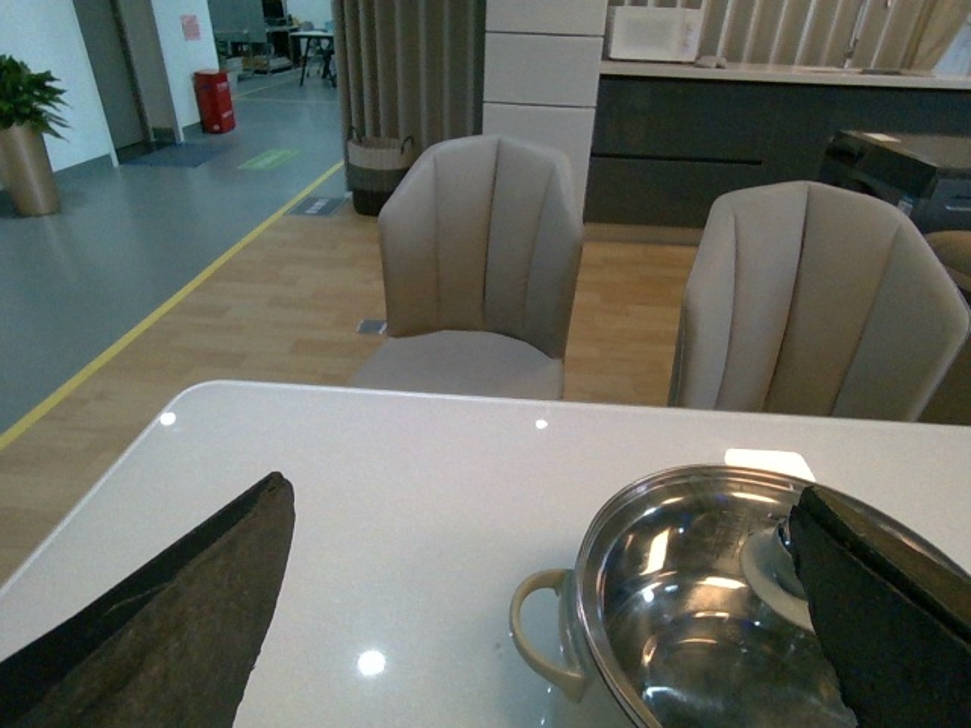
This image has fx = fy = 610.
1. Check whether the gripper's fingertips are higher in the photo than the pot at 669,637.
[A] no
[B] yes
B
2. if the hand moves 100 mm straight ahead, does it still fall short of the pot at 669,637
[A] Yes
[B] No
A
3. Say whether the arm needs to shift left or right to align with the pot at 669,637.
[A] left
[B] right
B
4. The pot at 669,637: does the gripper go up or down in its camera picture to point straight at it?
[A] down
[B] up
A
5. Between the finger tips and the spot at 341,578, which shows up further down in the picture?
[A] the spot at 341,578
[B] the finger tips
A
